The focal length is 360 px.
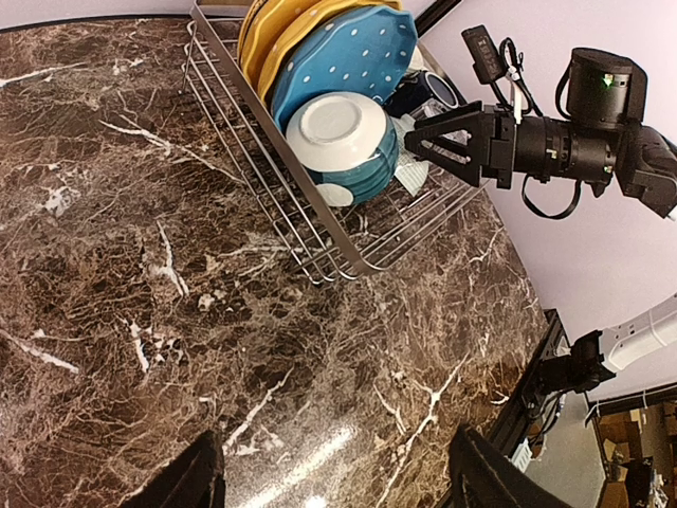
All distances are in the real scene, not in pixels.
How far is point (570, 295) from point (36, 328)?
0.909 meters

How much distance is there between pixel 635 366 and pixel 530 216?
1.463ft

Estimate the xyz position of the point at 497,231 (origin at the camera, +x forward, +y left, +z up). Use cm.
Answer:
(65.9, -32.8, 4.7)

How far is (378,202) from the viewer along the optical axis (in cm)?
47.4

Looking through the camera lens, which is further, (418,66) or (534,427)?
(534,427)

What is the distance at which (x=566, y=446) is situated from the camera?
57.0cm

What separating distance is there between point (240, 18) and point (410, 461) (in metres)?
0.632

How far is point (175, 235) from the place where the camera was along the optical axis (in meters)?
0.301

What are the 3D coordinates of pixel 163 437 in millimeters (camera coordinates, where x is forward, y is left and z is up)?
(235, 128, -140)

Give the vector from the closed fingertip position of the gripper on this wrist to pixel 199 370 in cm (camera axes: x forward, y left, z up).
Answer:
(18.0, 10.8, -4.0)

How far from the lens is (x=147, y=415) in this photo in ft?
0.769

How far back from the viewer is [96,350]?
230 millimetres

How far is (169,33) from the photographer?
1.227 feet

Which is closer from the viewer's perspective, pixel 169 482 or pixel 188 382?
pixel 169 482

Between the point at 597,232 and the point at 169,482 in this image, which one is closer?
the point at 169,482

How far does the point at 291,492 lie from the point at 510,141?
1.172 feet

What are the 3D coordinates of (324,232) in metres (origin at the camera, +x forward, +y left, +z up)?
(0.399, 0.006, 0.025)

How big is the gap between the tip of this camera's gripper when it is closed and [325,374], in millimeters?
252

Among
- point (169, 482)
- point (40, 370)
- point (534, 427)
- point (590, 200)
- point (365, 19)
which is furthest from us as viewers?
point (590, 200)

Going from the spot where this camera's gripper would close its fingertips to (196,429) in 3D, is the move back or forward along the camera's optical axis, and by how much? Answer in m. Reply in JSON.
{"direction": "forward", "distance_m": 0.159}

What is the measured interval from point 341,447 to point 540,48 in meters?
0.789

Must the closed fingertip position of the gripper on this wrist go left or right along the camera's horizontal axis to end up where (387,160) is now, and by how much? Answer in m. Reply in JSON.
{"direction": "right", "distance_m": 0.048}

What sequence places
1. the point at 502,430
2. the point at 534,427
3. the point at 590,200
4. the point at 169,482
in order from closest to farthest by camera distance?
the point at 169,482 → the point at 502,430 → the point at 534,427 → the point at 590,200

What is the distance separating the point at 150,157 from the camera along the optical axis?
1.019ft

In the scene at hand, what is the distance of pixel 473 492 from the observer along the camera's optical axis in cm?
6.3

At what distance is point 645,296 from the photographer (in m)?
0.566

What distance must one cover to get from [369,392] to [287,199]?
0.222 m
